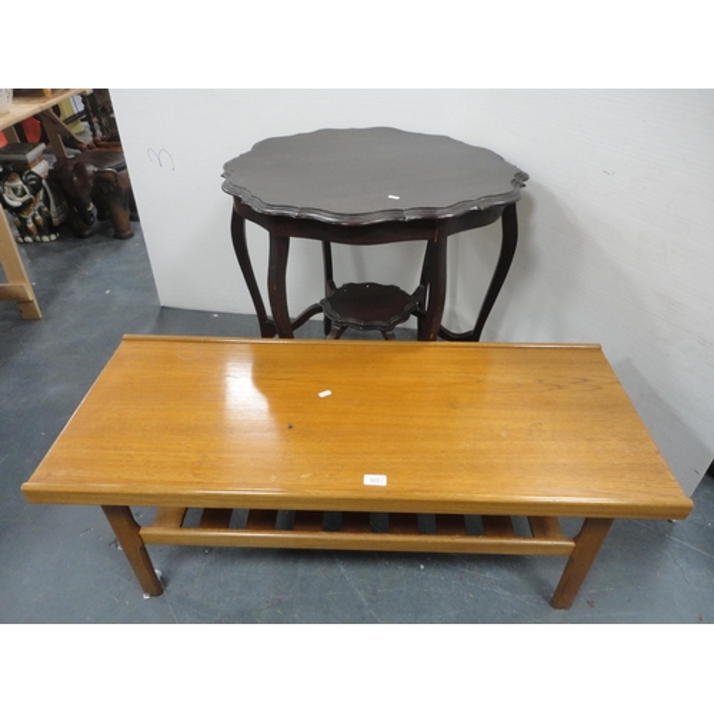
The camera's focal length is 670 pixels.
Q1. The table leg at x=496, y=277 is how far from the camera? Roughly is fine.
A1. approximately 1.9 meters

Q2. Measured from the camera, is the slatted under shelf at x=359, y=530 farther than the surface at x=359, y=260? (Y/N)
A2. N

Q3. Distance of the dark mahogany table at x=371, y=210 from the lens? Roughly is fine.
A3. approximately 1.5 meters

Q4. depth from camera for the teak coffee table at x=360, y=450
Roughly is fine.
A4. approximately 1.4 meters

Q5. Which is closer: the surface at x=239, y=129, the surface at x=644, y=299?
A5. the surface at x=644, y=299

